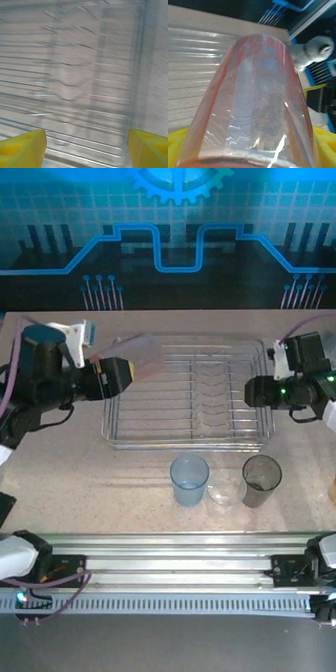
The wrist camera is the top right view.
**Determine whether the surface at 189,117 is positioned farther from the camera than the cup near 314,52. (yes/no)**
no

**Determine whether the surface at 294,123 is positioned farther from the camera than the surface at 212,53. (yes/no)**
no

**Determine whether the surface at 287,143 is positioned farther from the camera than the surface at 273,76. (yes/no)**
no

